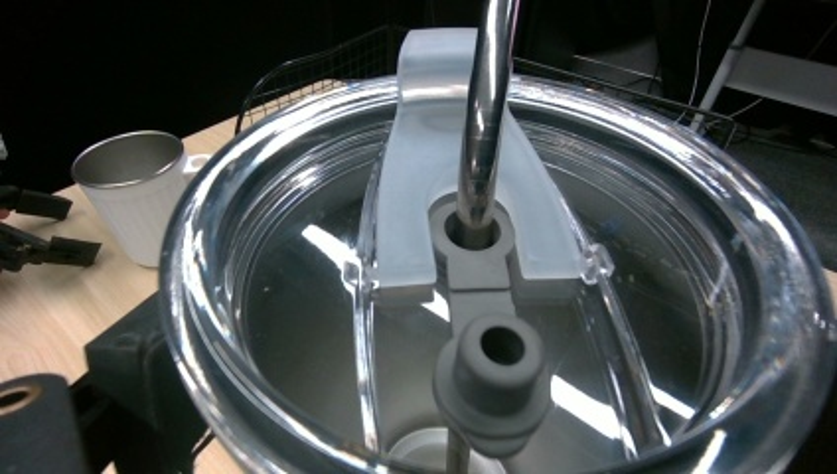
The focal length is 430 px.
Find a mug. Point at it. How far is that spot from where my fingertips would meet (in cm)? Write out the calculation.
Where the fingertips would meet: pixel (451, 261), depth ≈ 11.2 cm
Mug: pixel (133, 192), depth ≈ 34.1 cm
Forward = object depth - fingertip depth = 34.1 - 11.2 = 22.9 cm
Right of the fingertips ≈ -23.7 cm
Down from the fingertips ≈ -4.2 cm
Distance = √(forward² + right² + down²) = √(22.9² + (-23.7)² + (-4.2)²) = 33.2 cm
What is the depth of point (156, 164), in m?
0.402
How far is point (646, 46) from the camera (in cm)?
199.7
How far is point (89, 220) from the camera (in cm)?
45.5
